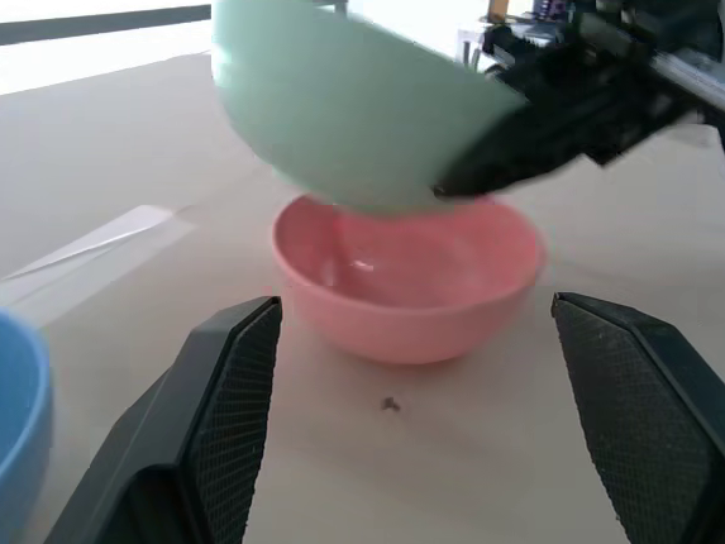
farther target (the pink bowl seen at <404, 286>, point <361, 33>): The pink bowl seen at <404, 286>.
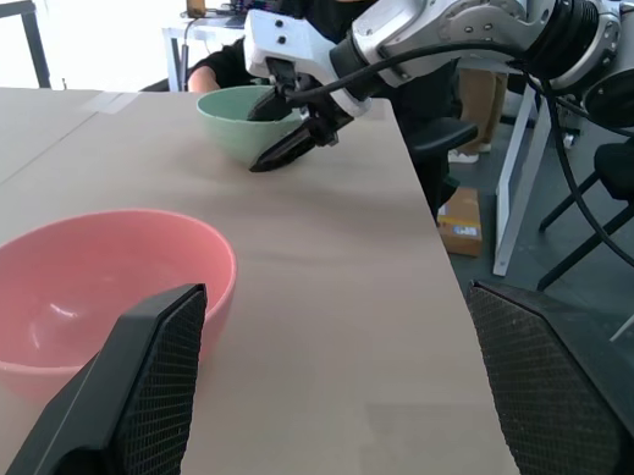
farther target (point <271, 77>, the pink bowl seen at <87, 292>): Point <271, 77>.
